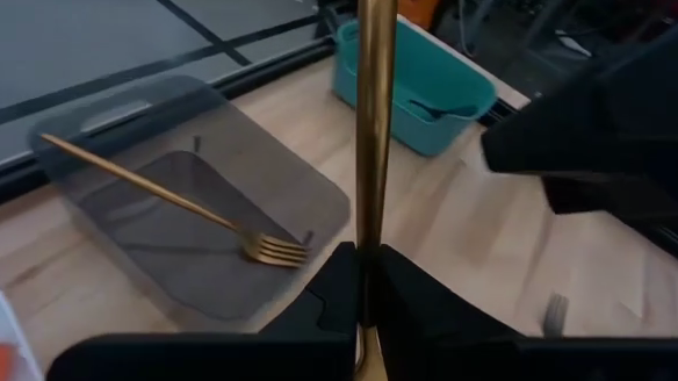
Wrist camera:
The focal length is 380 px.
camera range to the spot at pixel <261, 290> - 30.4 cm
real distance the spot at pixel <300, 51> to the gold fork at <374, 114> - 48.5 cm
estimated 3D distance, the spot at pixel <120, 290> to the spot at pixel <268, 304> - 10.9 cm
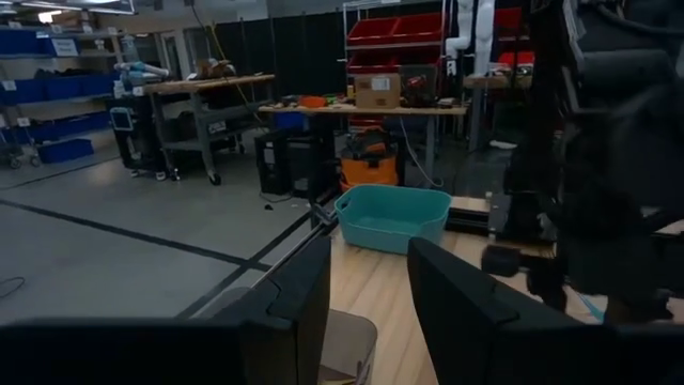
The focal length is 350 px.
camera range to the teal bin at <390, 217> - 74.3 cm
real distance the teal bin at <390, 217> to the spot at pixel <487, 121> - 274.7 cm
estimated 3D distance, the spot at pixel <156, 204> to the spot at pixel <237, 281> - 158.3 cm
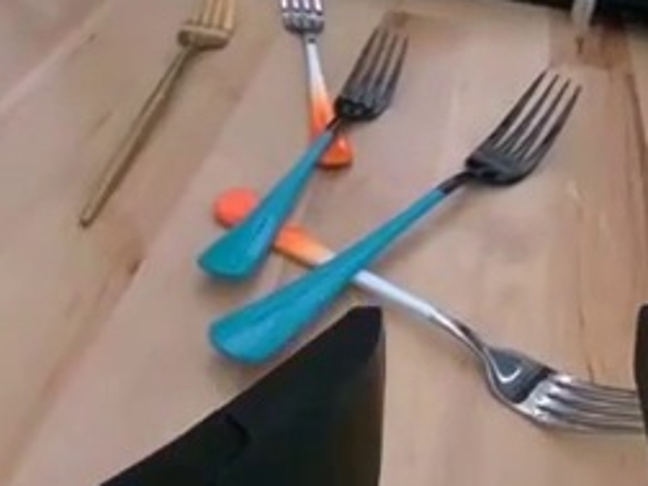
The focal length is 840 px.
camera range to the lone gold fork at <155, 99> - 36.5 cm
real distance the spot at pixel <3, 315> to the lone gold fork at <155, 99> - 12.9 cm
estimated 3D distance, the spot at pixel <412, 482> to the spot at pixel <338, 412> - 16.1 cm
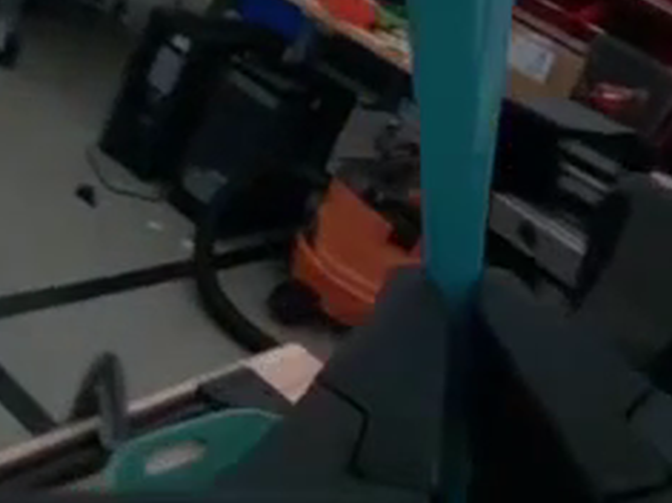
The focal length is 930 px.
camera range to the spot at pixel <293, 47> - 303.1 cm
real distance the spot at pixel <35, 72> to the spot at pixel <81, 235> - 110.2 cm
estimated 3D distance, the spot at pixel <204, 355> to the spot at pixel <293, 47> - 119.7 cm
